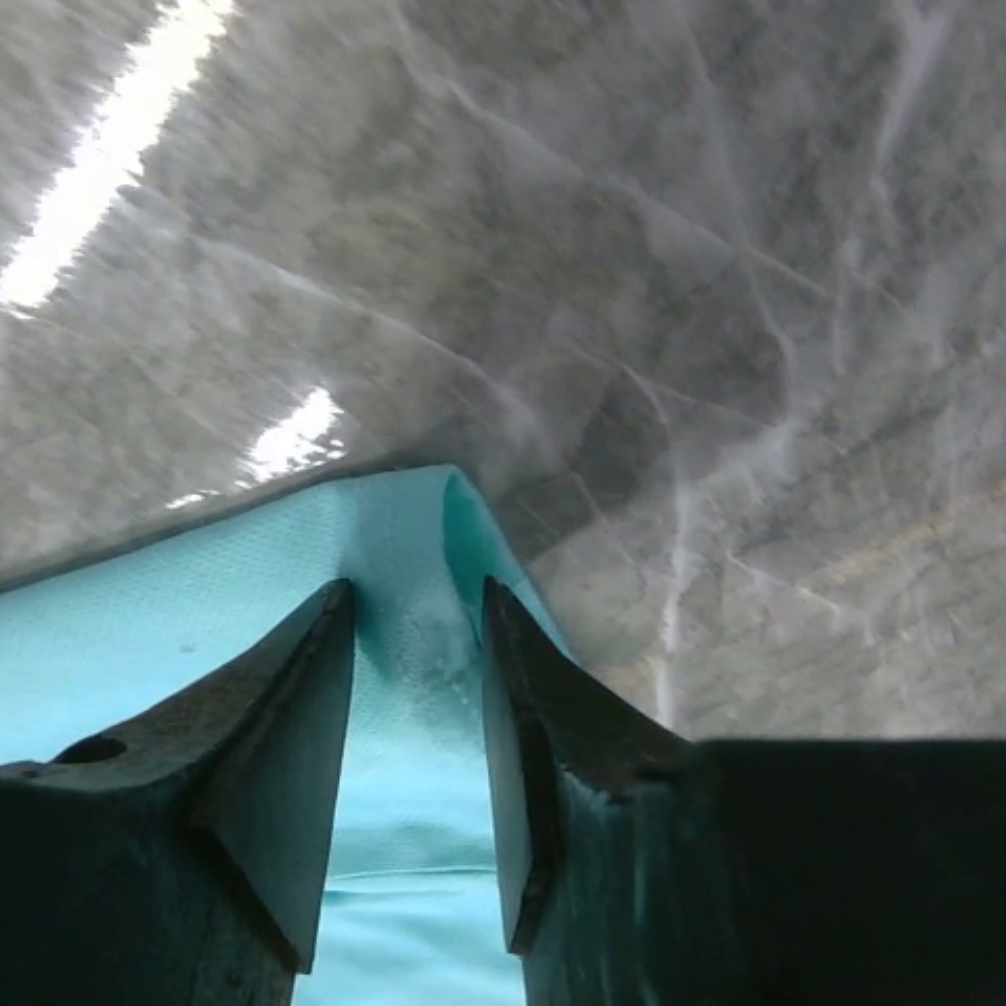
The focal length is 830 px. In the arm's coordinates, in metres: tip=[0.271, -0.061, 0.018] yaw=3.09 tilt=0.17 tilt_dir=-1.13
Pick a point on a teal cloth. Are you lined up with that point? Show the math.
Teal cloth: at (1, 680)
Spot straight below the gripper: (415, 601)
Error right in the image ~ -0.095 m
Error up in the image ~ -0.037 m
Image right, in the arm's axes = (cos(yaw), sin(yaw)) = (cos(3.09), sin(3.09)) = (-0.999, 0.052)
Image up, in the arm's axes = (-sin(yaw), cos(yaw)) = (-0.052, -0.999)
Move = error right * image right + error up * image up = -0.095 * (-0.999, 0.052) + (-0.037) * (-0.052, -0.999) = (0.097, 0.032) m
Target = tip + move = (0.271, -0.061) + (0.097, 0.032) = (0.368, -0.029) m
Distance to move = sqrt(0.097**2 + 0.032**2) = 0.102 m
Lined up (within 0.02 m)? 0.102 >= 0.02, so no
